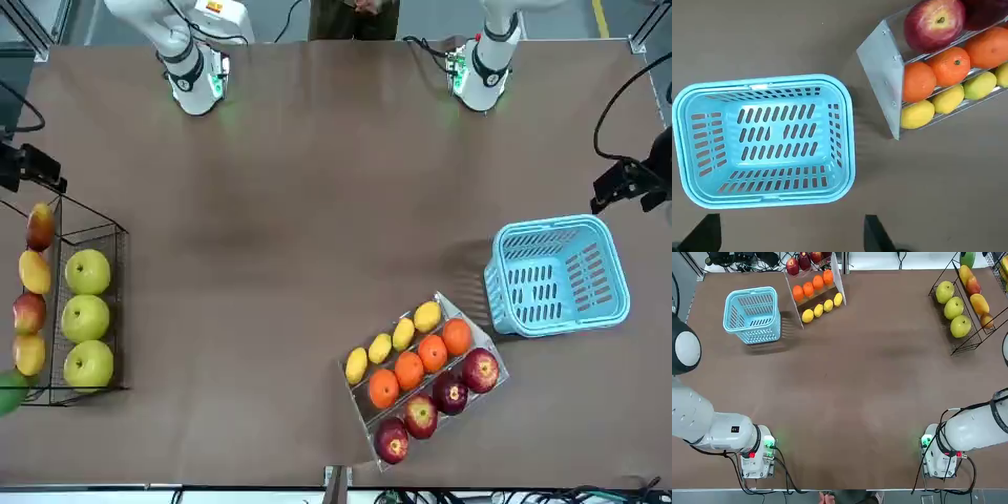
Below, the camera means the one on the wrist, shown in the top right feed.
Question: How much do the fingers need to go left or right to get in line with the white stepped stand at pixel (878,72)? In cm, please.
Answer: Right 14.8cm

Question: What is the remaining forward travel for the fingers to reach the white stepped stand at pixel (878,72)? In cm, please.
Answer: 36.8cm

